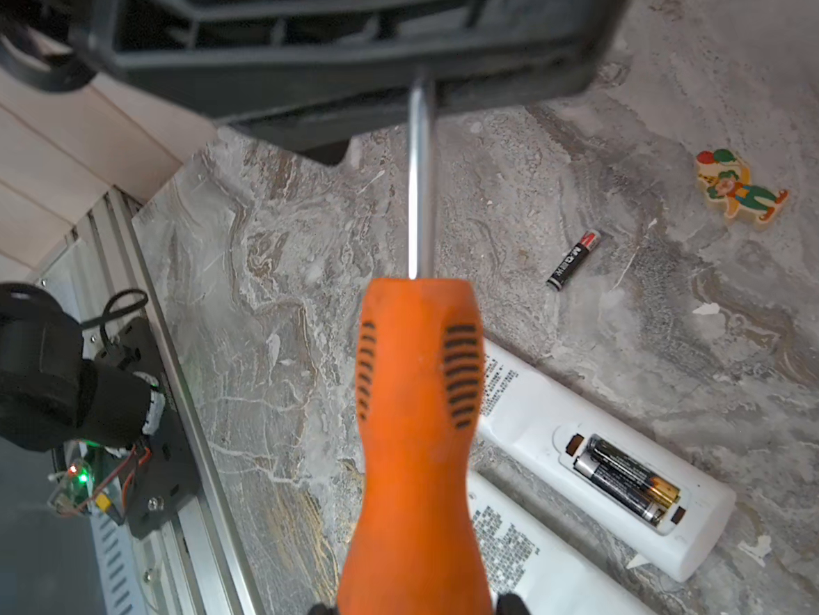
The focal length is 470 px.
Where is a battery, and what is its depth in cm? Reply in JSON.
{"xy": [590, 237], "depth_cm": 29.6}
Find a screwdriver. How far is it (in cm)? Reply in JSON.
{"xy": [414, 595], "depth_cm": 7.7}
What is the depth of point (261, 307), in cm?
41.1
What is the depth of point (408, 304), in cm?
7.9
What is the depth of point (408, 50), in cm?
6.7
